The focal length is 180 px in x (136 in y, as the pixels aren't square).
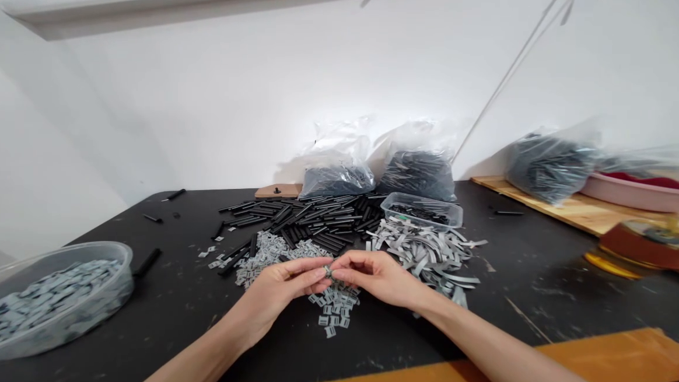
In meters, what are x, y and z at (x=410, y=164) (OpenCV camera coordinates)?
(0.184, -0.092, 0.479)

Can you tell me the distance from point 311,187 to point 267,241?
235 millimetres

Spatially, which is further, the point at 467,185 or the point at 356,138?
the point at 467,185

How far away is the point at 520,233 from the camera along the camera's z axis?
45.6cm

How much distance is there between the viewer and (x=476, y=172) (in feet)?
2.50

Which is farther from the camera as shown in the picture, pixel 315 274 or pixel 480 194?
pixel 480 194

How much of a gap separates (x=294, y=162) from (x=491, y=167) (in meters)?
0.77

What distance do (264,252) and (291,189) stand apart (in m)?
0.32

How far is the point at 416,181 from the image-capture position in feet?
1.67

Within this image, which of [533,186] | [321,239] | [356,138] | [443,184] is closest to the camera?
[321,239]

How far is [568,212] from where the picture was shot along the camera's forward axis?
1.711ft

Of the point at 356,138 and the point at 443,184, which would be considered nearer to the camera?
the point at 356,138

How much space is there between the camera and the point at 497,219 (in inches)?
20.01

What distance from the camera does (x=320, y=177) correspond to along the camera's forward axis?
54.1 cm

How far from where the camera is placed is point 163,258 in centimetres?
34.7

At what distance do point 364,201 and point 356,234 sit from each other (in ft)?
0.44

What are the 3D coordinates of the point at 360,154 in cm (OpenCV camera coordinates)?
(5.7, -13.9, 51.7)

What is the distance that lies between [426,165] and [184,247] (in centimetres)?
59.9

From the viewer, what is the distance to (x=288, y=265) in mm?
259

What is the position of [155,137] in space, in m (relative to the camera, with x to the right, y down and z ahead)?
(-0.636, -0.244, 0.617)

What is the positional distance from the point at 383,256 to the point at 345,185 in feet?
1.05

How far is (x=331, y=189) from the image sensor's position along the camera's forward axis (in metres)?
0.54

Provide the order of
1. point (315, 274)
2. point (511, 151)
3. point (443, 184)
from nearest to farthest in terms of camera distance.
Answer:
1. point (315, 274)
2. point (443, 184)
3. point (511, 151)
